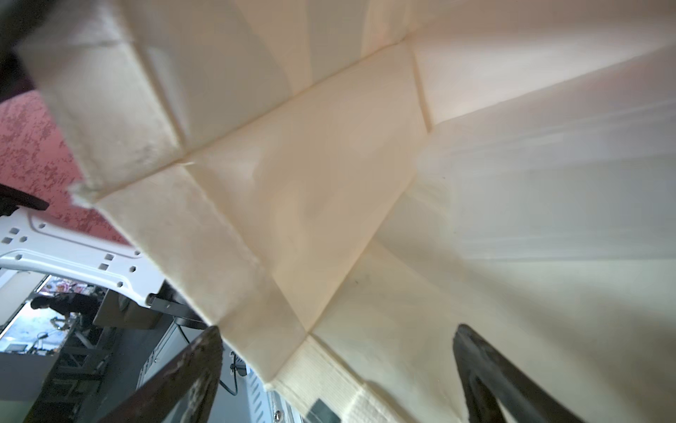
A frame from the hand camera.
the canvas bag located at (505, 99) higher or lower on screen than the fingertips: Higher.
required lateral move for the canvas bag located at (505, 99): Right.
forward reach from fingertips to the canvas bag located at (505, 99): 18.9 centimeters.
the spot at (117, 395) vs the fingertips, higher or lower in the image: Lower.
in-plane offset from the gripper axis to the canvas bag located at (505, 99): Right: 16.5 centimeters and up: 7.3 centimeters.
